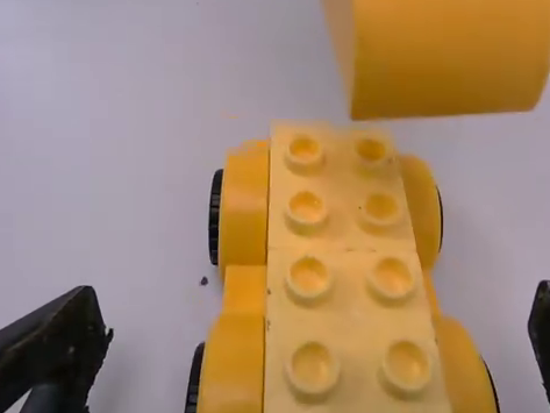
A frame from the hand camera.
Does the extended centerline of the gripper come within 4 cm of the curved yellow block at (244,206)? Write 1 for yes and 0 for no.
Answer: 1
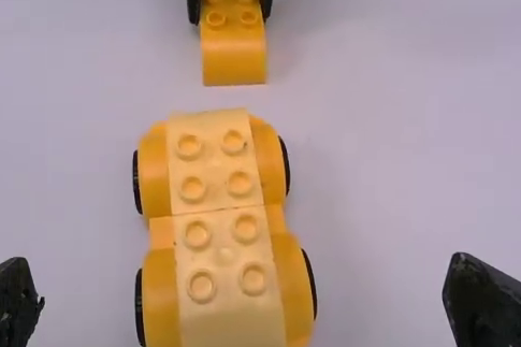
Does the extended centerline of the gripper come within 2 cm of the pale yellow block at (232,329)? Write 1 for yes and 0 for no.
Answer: 0
